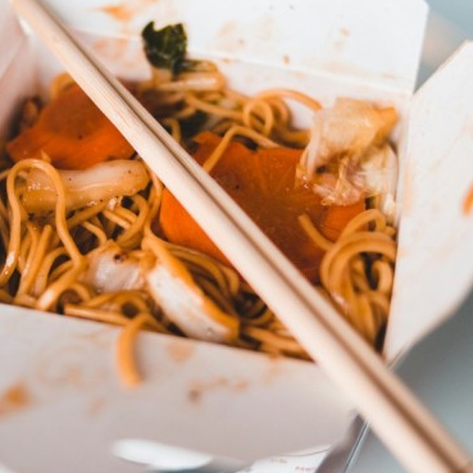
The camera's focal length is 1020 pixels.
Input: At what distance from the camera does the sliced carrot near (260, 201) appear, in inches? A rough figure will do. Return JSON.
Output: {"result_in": 10}
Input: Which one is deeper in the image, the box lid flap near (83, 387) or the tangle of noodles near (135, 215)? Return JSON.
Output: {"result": "tangle of noodles"}
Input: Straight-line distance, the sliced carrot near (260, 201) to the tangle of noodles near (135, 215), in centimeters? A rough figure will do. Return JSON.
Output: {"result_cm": 3}
